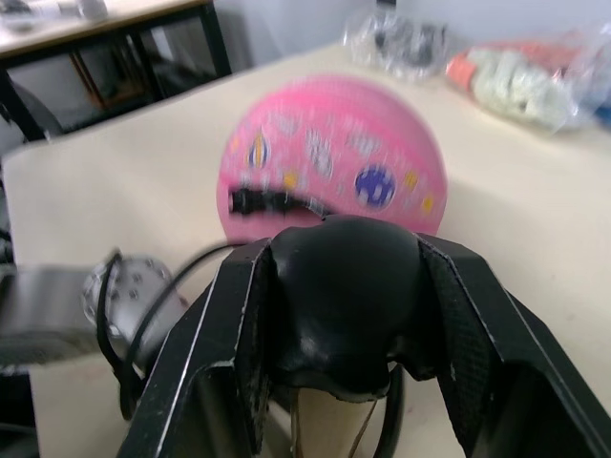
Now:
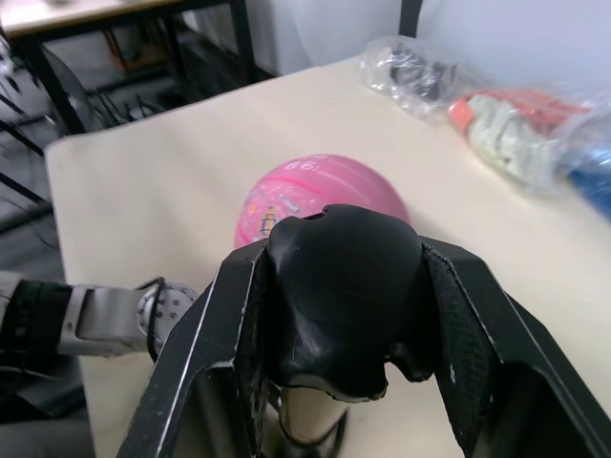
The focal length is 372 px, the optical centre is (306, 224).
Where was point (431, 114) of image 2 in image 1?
[426, 79]
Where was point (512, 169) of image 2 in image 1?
[529, 113]
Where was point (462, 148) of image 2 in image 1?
[467, 107]
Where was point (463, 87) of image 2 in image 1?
[456, 48]
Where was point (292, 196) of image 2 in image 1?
[285, 117]
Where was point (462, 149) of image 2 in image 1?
[468, 108]
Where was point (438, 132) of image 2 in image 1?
[437, 94]
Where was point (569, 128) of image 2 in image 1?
[587, 60]
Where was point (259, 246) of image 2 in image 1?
on the gripper
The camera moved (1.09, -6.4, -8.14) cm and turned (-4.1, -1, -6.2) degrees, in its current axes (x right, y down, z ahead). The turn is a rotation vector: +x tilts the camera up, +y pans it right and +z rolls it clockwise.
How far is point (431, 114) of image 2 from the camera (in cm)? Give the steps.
Same point in image 1: (426, 79)
Lens distortion: small
With the camera's turn undone = (426, 79) rotated by (4.1, 1, 6.2) degrees = (454, 61)
Shift in y = 61 - 114 = -53 px
Pixels from centre = 61 - 224 = -163 px
Depth = (focal length × move down - pixels from centre × move ahead) / shift = (372 × (-6.4) - (-163) × (-8.14)) / (-53) = (-2380.8 - 1326.82) / (-53) = -3707.62 / (-53) = 70.0 cm
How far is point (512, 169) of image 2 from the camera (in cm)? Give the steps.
Same point in image 1: (529, 113)
Lens distortion: small
With the camera's turn undone = (529, 113) rotated by (4.1, 1, 6.2) degrees = (556, 108)
Shift in y = 108 - 169 = -61 px
Pixels from centre = 108 - 224 = -116 px
Depth = (focal length × move down - pixels from centre × move ahead) / shift = (372 × (-6.4) - (-116) × (-8.14)) / (-61) = (-2380.8 - 944.24) / (-61) = -3325.04 / (-61) = 54.5 cm
